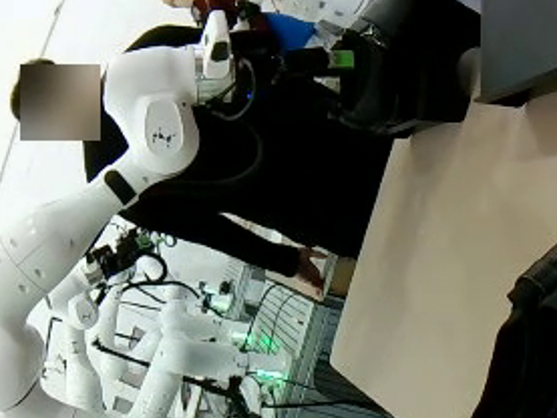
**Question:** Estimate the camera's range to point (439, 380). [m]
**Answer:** 0.79 m

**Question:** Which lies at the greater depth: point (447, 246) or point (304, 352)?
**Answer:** Point (304, 352)

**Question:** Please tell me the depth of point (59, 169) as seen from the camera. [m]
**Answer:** 4.26 m

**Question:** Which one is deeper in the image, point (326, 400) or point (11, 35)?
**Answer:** Point (11, 35)

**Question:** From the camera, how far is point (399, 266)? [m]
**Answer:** 1.05 m

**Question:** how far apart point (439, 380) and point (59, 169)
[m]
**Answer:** 3.80 m

